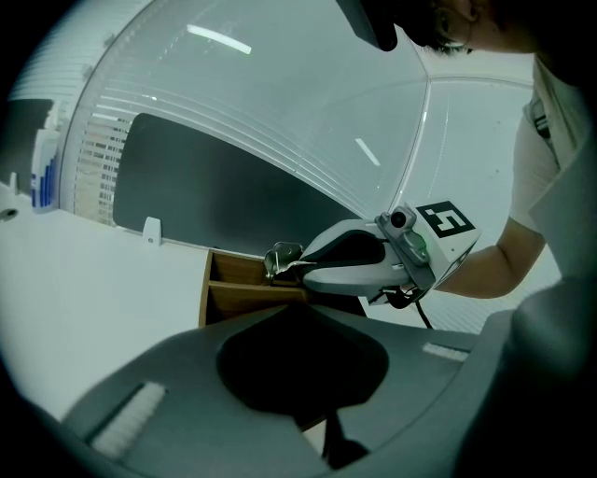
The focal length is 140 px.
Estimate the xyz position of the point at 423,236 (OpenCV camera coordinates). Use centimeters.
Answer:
(13.4, 0.0, 12.3)

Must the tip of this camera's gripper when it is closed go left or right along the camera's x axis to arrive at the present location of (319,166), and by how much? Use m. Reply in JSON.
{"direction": "right", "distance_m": 0.055}

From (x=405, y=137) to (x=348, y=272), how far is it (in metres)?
0.81

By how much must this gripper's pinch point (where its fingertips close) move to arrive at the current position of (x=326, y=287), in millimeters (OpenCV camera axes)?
(16, -9, 10)

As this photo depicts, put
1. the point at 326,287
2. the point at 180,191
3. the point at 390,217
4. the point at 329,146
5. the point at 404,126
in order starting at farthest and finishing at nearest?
the point at 404,126 → the point at 329,146 → the point at 180,191 → the point at 390,217 → the point at 326,287

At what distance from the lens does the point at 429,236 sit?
115 mm

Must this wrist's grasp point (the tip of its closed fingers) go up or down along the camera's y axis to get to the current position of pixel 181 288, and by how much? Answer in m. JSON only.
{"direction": "down", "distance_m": 0.044}

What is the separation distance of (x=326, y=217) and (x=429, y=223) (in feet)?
1.22

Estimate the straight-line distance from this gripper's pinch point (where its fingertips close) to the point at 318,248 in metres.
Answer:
0.05

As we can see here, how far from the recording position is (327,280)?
0.12 m

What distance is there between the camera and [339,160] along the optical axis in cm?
42.1

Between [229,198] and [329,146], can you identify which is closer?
[229,198]

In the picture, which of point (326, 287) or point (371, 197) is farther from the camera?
point (371, 197)

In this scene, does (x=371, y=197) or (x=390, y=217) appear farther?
(x=371, y=197)

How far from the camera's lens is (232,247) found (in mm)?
361

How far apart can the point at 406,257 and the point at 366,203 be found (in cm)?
50.6

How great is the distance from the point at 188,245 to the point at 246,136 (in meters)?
0.30

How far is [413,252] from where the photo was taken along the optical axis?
12.1cm

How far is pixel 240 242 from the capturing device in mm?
365

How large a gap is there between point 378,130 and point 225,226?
64.2cm

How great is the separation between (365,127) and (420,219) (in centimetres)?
48.0

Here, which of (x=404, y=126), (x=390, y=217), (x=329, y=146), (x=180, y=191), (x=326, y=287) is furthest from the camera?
(x=404, y=126)

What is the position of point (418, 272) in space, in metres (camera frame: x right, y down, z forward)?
(0.119, 0.035, 0.114)

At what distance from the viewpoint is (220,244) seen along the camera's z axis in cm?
34.1

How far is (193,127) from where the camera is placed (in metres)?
0.21

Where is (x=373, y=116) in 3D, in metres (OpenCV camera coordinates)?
(0.282, -0.454, 0.397)

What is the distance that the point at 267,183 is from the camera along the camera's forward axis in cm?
33.9
